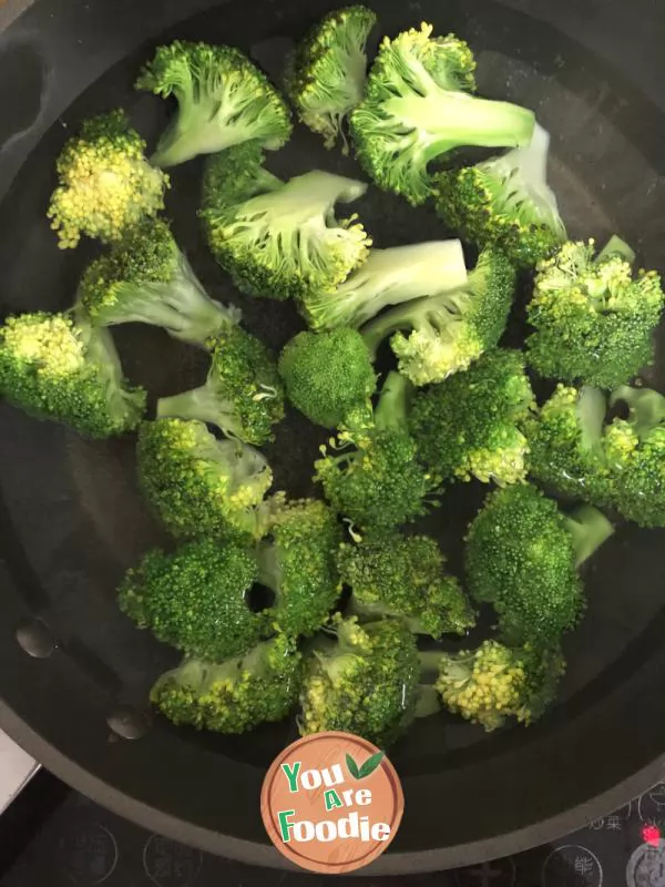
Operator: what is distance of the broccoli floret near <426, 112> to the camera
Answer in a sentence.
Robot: The camera depth at the broccoli floret near <426, 112> is 41.9 cm.
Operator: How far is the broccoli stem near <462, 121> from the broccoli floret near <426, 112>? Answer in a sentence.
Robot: The estimated distance from the broccoli floret near <426, 112> to the broccoli stem near <462, 121> is 1.4 cm.
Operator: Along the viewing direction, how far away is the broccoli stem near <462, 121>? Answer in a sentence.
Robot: The camera sees the broccoli stem near <462, 121> at a depth of 42.3 cm.
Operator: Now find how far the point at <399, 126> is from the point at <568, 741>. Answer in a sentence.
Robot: The segment joining the point at <568, 741> and the point at <399, 126> has a length of 22.8 cm.
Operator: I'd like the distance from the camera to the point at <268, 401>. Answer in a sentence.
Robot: In this image, the depth of the point at <268, 401> is roughly 42.5 cm.
